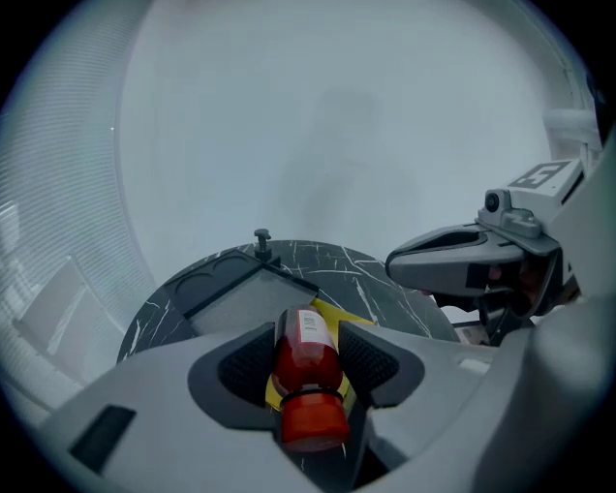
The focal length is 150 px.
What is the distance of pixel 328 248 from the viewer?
58.9cm

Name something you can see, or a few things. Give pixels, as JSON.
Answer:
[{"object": "small bottle", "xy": [308, 365]}]

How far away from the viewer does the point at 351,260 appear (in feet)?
1.703

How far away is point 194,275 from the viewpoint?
26.4 centimetres

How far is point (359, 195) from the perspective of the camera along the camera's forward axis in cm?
60.3

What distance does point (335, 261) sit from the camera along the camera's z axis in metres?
0.501

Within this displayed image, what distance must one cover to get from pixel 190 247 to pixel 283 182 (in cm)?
73.5

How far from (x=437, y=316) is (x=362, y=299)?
21.3 cm

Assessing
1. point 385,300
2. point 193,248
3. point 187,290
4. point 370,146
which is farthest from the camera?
point 193,248

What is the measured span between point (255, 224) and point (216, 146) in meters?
0.433

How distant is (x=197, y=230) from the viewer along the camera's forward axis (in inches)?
29.09

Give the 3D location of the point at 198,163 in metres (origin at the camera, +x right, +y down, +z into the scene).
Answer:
(-0.566, -0.430, 0.589)

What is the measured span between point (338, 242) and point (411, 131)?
2.018 feet

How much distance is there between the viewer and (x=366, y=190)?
59.1 cm

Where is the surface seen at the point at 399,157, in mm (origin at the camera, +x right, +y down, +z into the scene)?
(394, -386, 512)

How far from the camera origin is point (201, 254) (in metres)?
0.802

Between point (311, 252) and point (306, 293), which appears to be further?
point (311, 252)

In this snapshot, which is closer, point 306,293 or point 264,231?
point 306,293
